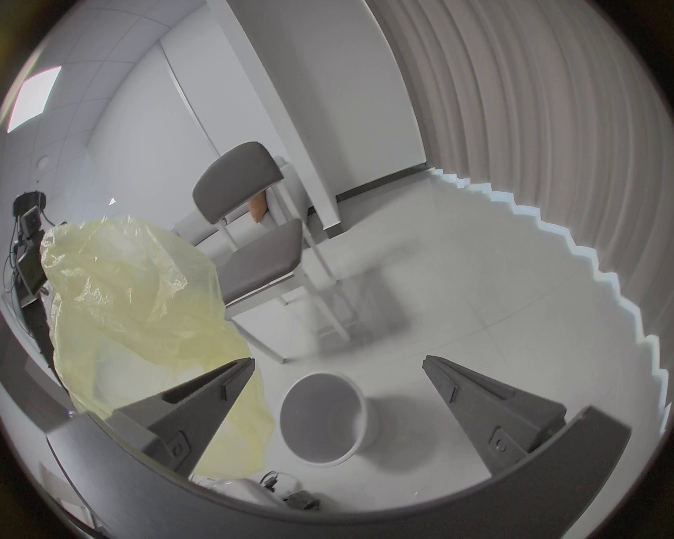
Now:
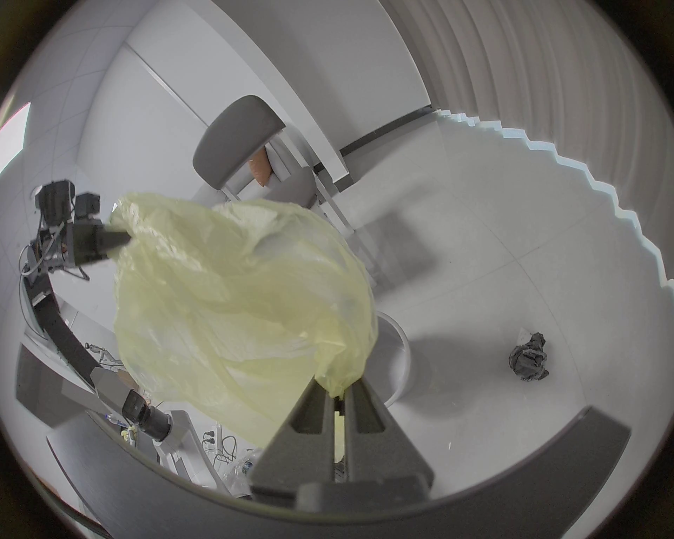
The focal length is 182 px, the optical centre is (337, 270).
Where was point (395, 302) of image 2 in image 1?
[369, 357]
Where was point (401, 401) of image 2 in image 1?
[362, 454]
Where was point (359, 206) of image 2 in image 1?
[346, 257]
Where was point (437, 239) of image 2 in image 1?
[414, 300]
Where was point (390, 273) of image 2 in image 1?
[365, 329]
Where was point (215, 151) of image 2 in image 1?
[215, 188]
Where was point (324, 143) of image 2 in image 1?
[320, 190]
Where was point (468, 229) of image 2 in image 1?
[443, 293]
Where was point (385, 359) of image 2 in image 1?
[351, 413]
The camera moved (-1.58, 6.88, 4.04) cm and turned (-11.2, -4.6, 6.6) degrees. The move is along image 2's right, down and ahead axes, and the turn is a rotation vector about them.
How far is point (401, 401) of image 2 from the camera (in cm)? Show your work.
In image 1: (362, 454)
Lens distortion: too large to triangulate
Depth by eye ≈ 44.0 cm
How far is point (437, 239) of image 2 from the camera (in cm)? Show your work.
In image 1: (414, 300)
Lens distortion: too large to triangulate
Depth by eye ≈ 66.6 cm
